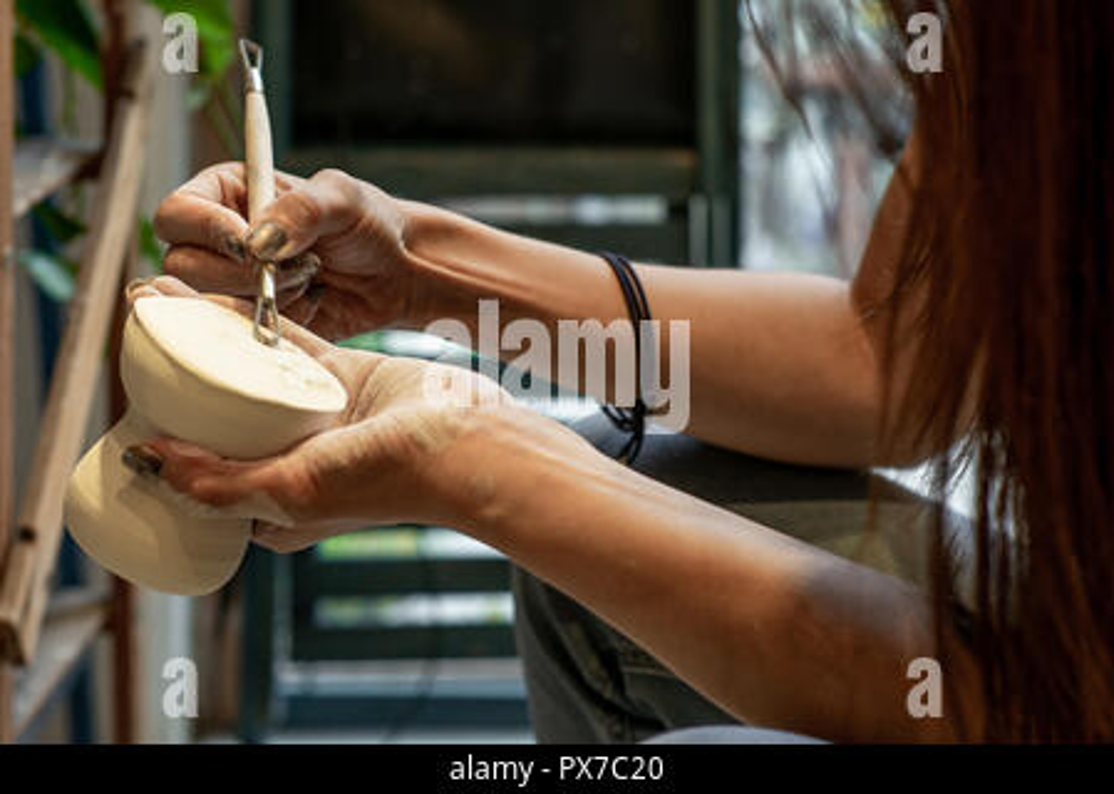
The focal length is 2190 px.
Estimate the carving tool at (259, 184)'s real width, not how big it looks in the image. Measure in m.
0.012 m
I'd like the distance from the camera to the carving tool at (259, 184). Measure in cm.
104.1 cm
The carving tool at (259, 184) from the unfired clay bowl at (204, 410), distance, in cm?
12.5 cm
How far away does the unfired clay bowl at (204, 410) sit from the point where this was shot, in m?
0.978 m
